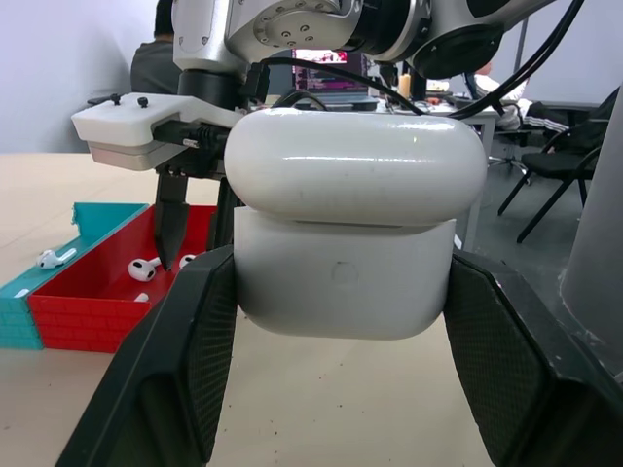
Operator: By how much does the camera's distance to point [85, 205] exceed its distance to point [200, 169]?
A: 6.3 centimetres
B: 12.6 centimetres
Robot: B
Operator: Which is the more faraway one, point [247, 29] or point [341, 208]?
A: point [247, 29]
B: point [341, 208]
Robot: A
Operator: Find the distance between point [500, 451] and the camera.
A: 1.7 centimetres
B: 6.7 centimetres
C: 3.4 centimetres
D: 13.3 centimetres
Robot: B
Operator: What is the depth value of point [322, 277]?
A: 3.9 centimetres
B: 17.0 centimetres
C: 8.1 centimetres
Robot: C
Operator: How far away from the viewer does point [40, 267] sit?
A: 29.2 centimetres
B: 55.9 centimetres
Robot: A
